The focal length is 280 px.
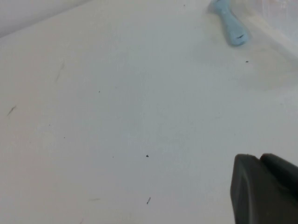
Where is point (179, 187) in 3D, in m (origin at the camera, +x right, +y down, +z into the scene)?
(0.030, 0.064, 0.252)

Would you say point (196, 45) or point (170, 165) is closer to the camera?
point (170, 165)

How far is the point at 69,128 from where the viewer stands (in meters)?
0.340

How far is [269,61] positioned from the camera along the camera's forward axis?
32.4cm

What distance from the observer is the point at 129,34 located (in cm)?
43.8

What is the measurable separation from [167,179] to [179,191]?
1.7 centimetres

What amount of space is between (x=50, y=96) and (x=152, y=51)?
154 millimetres

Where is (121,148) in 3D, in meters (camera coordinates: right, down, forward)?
(-0.025, 0.035, 0.298)

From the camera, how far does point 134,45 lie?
41.6 cm

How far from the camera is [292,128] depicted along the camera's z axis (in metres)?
0.259

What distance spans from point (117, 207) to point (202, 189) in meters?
0.077

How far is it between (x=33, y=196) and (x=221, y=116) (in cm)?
20.8

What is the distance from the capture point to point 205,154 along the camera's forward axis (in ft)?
0.872

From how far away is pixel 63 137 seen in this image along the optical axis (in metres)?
0.333

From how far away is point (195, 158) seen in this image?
267 millimetres

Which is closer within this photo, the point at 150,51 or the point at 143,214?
the point at 143,214

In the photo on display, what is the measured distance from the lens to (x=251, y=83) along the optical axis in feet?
1.011

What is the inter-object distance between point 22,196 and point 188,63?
0.796ft

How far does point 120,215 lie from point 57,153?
113 millimetres

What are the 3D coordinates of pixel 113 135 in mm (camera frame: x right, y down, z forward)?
(-36, 22, 314)
